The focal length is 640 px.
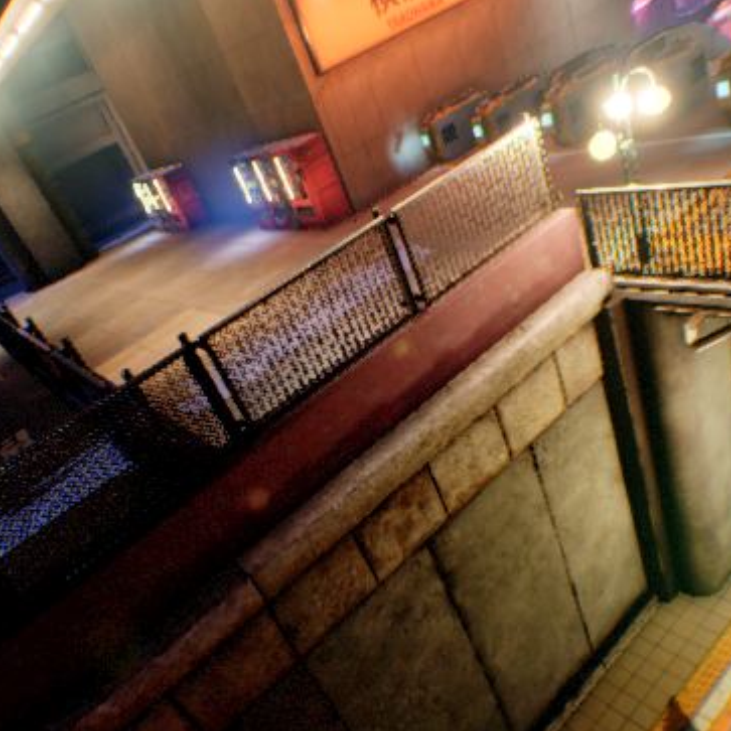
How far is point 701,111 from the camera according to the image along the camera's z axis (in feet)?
42.4

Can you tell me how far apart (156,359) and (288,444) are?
7.08 meters

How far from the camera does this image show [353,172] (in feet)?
52.3

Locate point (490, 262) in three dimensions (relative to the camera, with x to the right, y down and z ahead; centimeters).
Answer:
(151, -122, 807)

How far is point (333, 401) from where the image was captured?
22.2 feet

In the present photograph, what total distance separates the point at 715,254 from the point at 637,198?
1282mm

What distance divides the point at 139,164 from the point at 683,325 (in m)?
34.7

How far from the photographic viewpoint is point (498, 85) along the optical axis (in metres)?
18.3

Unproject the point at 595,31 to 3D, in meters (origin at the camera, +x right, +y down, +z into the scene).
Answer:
(6.79, -9.87, 20.33)

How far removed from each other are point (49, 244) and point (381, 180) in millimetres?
14446

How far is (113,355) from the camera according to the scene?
13.9 m

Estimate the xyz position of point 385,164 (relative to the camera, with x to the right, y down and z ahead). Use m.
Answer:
(0.46, -4.94, 16.47)

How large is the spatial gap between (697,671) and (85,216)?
38.3m

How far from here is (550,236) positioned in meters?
8.41

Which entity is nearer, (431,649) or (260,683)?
(260,683)

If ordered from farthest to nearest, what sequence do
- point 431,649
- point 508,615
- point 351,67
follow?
point 351,67
point 508,615
point 431,649

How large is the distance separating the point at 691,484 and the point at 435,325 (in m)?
5.35

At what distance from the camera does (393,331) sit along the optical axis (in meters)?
7.19

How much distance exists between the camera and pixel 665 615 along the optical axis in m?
11.0

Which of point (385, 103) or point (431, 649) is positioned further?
point (385, 103)

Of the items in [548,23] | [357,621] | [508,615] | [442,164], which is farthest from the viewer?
[548,23]

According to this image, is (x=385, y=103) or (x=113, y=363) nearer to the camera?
(x=113, y=363)

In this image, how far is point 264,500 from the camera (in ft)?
21.1
